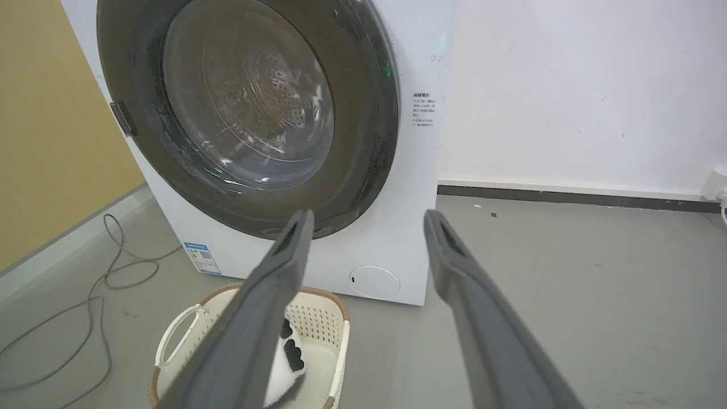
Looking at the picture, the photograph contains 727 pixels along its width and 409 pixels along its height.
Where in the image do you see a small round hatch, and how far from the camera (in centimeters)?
(374, 282), 61.7 centimeters

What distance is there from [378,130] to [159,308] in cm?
73.7

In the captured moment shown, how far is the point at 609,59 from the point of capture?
696mm

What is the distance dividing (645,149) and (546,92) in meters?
0.36

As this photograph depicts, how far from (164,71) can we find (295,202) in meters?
0.30

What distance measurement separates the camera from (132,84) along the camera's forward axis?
438 millimetres

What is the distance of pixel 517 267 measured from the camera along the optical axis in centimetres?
73.7

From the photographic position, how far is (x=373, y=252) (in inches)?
22.11

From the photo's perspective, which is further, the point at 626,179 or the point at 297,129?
the point at 626,179

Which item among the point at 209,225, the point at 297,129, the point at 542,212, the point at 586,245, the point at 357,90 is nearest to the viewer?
the point at 357,90

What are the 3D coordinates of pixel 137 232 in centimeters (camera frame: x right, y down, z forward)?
(-80.4, 10.5, 98.6)

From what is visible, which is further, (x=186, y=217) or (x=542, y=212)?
(x=542, y=212)

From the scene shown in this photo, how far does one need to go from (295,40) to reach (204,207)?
1.180 ft

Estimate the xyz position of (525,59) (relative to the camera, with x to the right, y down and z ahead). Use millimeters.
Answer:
(445, -387, 739)

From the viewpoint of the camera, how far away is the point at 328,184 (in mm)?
454

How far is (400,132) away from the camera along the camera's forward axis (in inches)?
16.03

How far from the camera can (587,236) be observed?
809 mm

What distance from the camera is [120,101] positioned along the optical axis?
0.45m
